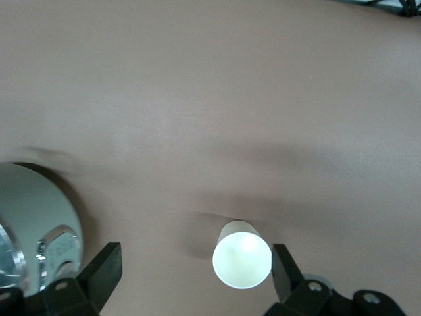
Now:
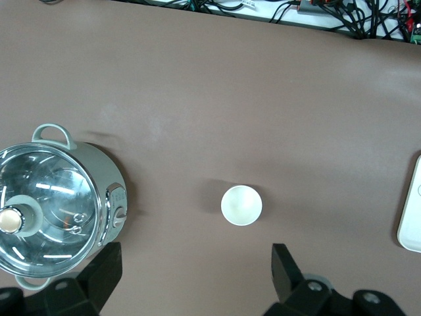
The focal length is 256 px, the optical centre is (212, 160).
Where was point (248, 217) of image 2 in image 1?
[251, 275]
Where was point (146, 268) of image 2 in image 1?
out of view
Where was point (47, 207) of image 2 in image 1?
out of view
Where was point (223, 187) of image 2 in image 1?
[215, 223]
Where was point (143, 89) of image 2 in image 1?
[104, 89]
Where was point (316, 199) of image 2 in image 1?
[342, 239]
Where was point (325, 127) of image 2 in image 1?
[356, 141]
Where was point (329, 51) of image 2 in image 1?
[364, 35]
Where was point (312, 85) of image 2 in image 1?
[339, 84]
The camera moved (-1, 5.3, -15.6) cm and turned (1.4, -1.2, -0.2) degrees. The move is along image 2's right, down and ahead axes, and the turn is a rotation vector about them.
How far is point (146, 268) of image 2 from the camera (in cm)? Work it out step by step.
Same point in image 1: out of view, so can't triangulate
Depth by eye ~ 58.3 cm
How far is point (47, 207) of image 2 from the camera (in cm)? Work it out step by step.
Same point in image 1: out of view, so can't triangulate
Depth by eye ~ 50.8 cm
